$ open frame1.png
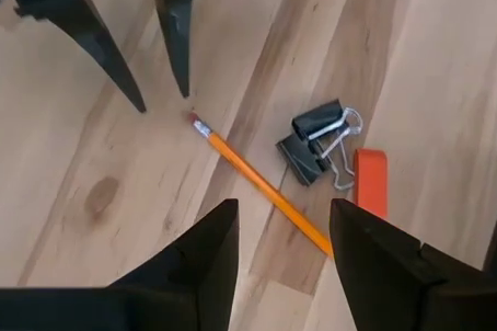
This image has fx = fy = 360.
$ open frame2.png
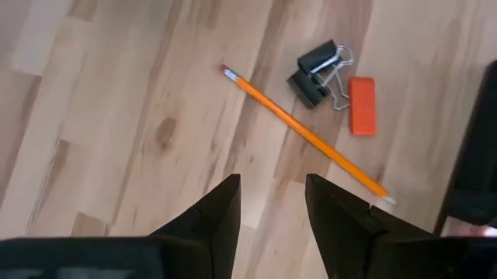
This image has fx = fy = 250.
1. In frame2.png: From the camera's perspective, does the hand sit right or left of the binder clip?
Left.
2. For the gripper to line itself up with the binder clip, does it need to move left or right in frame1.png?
Right.
